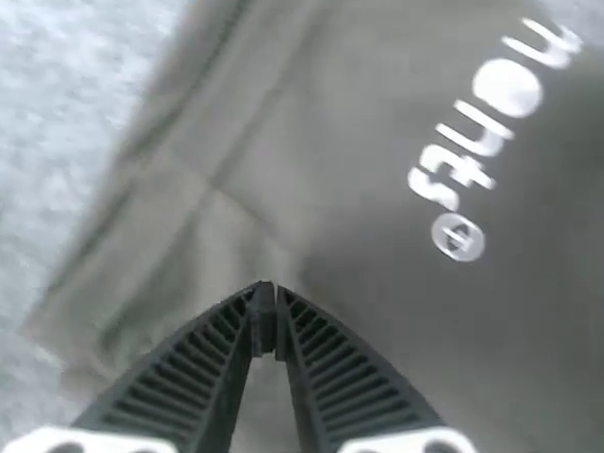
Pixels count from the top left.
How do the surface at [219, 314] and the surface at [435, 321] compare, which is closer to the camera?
surface at [219, 314]
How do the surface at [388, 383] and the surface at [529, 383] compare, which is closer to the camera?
surface at [388, 383]
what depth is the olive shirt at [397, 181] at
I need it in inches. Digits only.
5.4
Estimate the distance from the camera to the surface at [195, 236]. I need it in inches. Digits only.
5.6
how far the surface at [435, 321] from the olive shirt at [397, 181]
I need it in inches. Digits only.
1.7
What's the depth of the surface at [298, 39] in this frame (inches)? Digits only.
5.4
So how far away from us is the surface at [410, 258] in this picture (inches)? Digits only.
5.4
